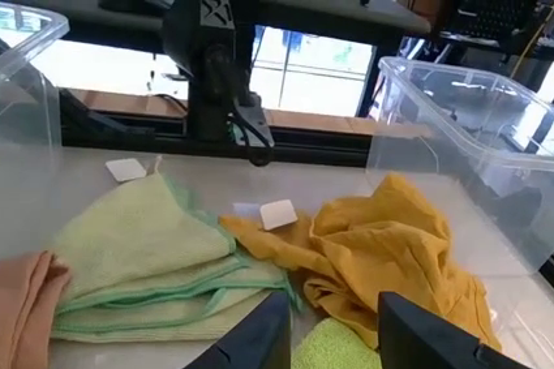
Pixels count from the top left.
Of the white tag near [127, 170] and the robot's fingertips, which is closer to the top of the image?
the white tag near [127, 170]
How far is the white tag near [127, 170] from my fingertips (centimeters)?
43.1 centimetres
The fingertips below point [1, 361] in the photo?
no
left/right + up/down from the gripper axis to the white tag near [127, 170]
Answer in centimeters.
left: 20.6 centimetres, down: 4.3 centimetres
